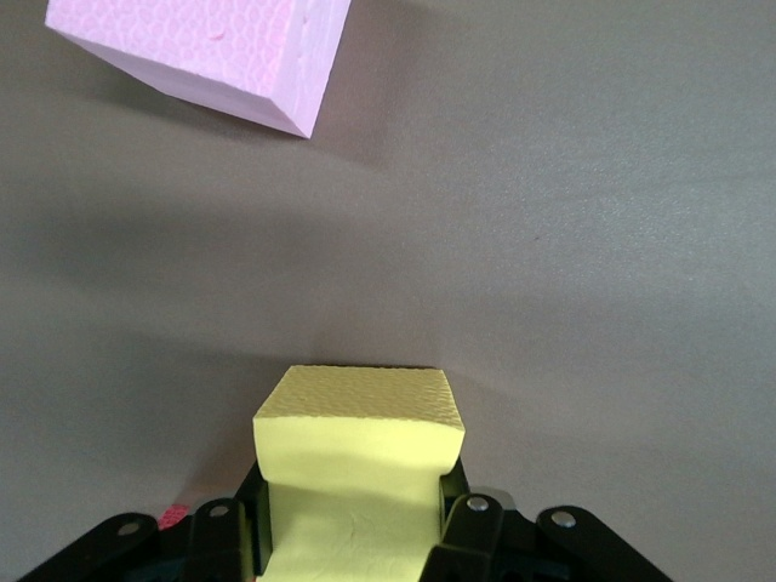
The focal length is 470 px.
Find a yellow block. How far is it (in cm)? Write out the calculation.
Position in the image: (357, 443)
Opposite edges: (263, 474), (445, 474)
Span in pixels = 445 - 263 = 182 px
True span ≈ 5.0 cm
Distance = focal length · true span / span in pixels = 470 · 5.0 / 182 = 12.9 cm
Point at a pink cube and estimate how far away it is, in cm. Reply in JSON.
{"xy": [251, 60], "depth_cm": 11.7}
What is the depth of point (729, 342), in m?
0.189
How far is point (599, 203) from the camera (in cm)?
18.1
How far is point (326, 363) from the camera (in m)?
0.192
